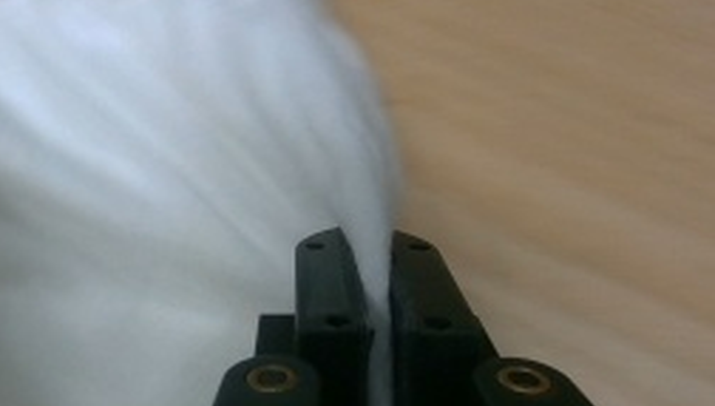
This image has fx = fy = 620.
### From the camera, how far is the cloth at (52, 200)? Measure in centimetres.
12.8 cm.

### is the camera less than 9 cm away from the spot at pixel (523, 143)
No

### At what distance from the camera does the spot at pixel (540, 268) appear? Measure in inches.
It's 6.2 in away.

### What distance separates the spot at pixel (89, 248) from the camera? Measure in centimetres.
Maybe 12.2 cm.

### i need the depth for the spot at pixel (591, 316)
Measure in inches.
Depth: 6.0 in.

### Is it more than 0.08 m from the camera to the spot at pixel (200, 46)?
Yes

